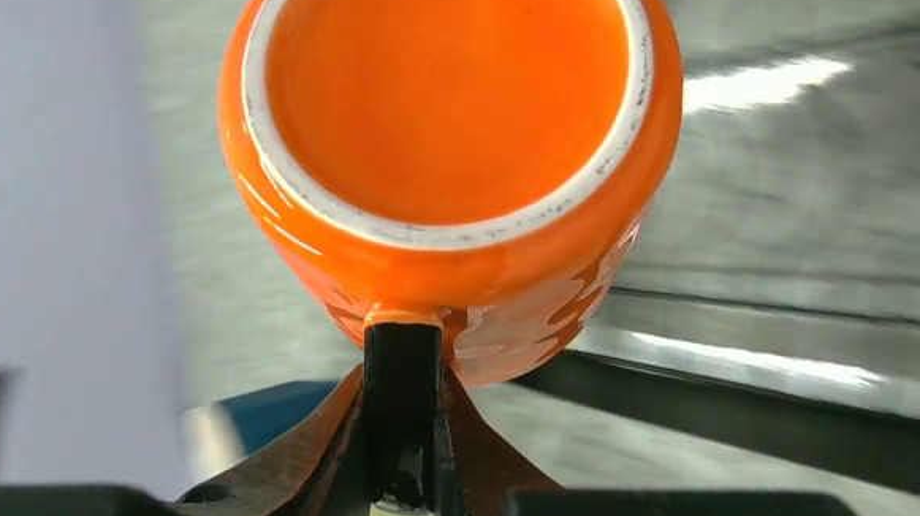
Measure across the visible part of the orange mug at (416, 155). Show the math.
Physical size: about 7.5 cm
Edge pixels: (225, 155), (672, 155)
Apparent size = 672 - 225 = 447 px
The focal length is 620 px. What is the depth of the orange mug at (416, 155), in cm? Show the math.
Distance = focal length * physical size / apparent size = 620 * 7.5 / 447 = 10.4 cm
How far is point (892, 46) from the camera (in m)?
0.203
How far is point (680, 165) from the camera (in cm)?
26.5
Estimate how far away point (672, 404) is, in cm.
29.0
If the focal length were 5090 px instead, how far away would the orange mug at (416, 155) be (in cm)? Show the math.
Distance = focal length * physical size / apparent size = 5090 * 7.5 / 447 = 85.4 cm
